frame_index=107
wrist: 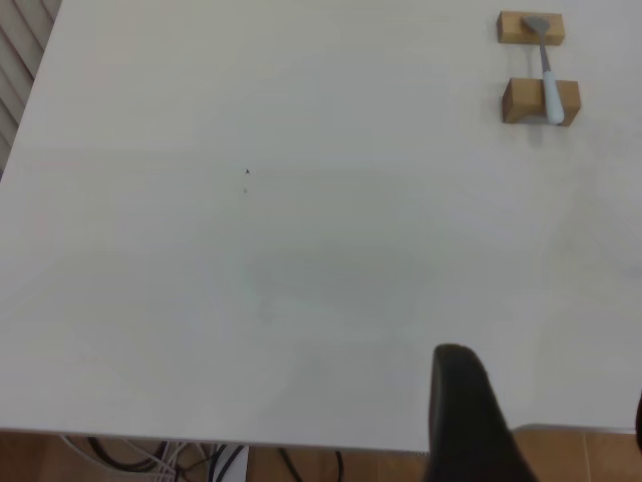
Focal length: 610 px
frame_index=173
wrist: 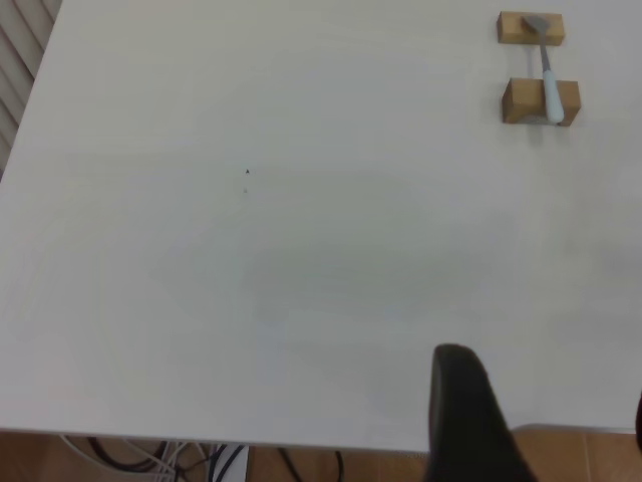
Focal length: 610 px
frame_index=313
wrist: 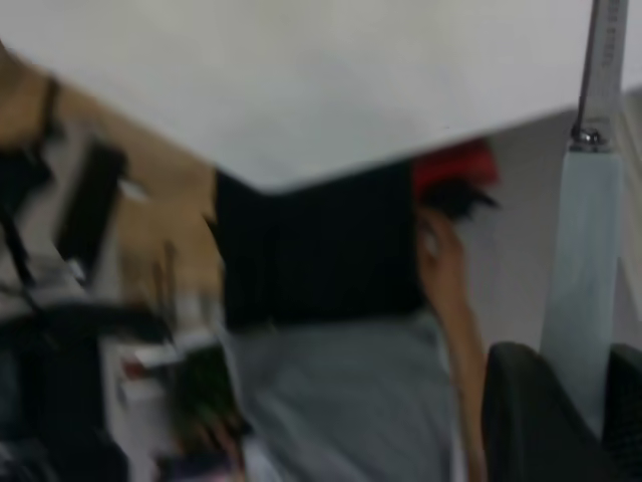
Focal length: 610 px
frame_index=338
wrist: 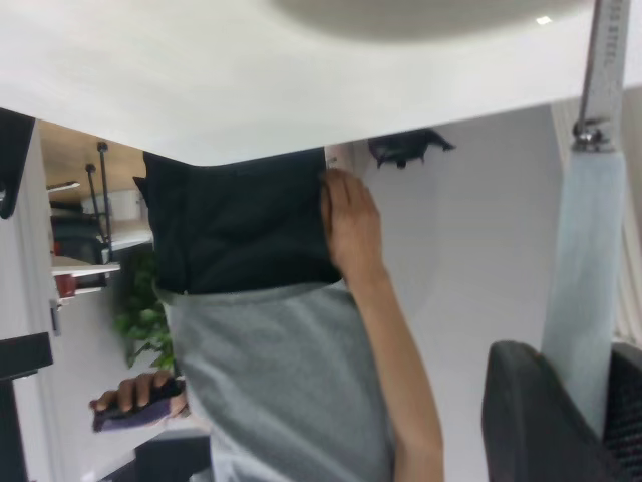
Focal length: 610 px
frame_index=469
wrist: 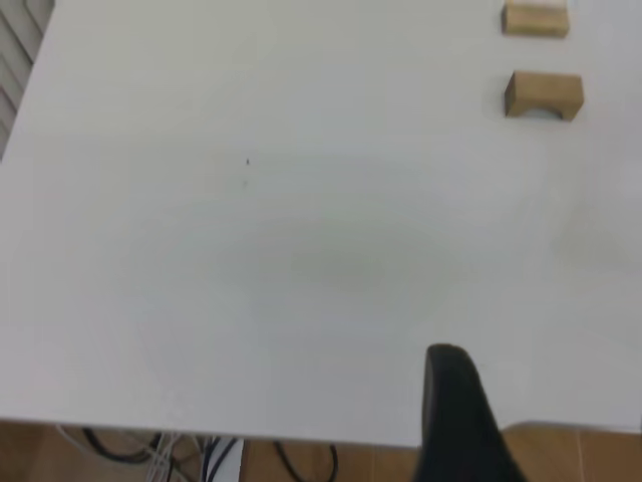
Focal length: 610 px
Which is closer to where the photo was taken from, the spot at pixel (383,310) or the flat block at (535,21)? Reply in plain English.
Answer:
The spot at pixel (383,310), it seems.
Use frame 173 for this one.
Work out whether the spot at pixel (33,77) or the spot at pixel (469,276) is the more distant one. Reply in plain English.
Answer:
Looks like the spot at pixel (33,77).
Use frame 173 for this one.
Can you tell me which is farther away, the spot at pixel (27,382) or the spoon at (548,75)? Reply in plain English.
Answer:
Looks like the spoon at (548,75).
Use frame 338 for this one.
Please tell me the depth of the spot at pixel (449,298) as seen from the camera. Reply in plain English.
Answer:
About 57.9 inches.
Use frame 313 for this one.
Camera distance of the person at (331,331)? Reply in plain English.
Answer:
36.0 inches or so.
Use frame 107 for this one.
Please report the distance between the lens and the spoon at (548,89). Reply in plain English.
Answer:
Roughly 21.5 inches from the viewpoint.
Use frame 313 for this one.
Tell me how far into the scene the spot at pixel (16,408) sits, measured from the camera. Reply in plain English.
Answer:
It's about 19.4 inches away.
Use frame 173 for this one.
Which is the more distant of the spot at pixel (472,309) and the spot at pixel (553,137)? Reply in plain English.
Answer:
The spot at pixel (553,137), I'd say.
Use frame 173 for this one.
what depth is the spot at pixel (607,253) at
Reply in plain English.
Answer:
Roughly 20.5 inches.
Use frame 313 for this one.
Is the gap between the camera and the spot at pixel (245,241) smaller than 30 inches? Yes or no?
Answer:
no
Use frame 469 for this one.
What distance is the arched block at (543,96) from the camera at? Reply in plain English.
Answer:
Somewhere near 21.5 inches.
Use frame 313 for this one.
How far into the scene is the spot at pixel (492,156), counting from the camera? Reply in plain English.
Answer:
About 58.7 inches from the camera.
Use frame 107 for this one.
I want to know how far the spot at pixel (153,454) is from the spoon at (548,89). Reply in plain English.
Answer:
Estimated: 38.9 inches.
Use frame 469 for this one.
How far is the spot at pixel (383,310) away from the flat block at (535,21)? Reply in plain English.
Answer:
My estimate is 13.3 inches.
